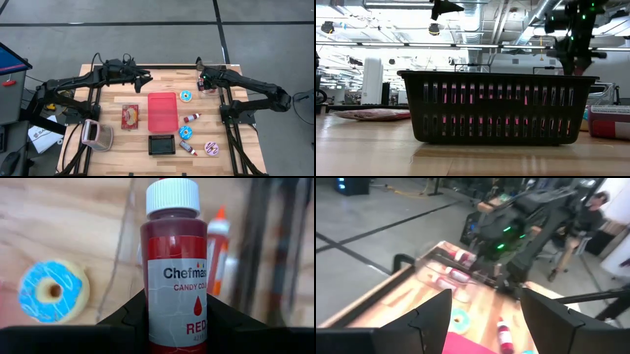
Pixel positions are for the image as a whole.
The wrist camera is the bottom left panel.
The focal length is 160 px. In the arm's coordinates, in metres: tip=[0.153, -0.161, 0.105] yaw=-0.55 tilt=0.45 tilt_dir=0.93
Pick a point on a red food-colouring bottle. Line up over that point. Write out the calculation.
Red food-colouring bottle: pixel (172, 276)
Going straight down, the gripper lands at: (173, 294)
Error right in the image ≈ -0.006 m
Error up in the image ≈ 0.012 m
Image right, in the arm's axes = (cos(yaw), sin(yaw)) = (cos(-0.55), sin(-0.55)) = (0.853, -0.523)
Image up, in the arm's axes = (-sin(yaw), cos(yaw)) = (0.523, 0.853)
Move = error right × image right + error up × image up = -0.006 × (0.853, -0.523) + 0.012 × (0.523, 0.853) = (0.001, 0.013) m
Target = tip + move = (0.153, -0.161) + (0.001, 0.013) = (0.154, -0.148) m
Distance to move = √(0.001² + 0.013²) = 0.013 m
Lined up already (within 0.02 m)? 0.013 < 0.02, so yes
